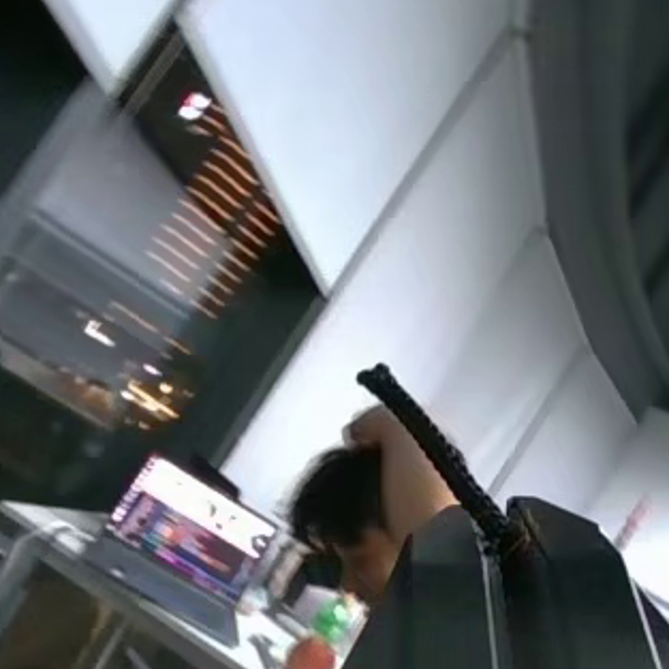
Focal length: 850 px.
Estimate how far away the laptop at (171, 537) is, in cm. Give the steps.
Real span ≈ 28.1 cm
Edges: (116, 504), (248, 584)
Span in the image = √((248 − 116)² + (584 − 504)²) = 154 px
Distance from the camera = focal length × real span / span in the image = 850 × 28.1 / 154 = 155.1 cm
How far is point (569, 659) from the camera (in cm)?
6.8
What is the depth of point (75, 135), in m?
1.306
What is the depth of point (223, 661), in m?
1.302
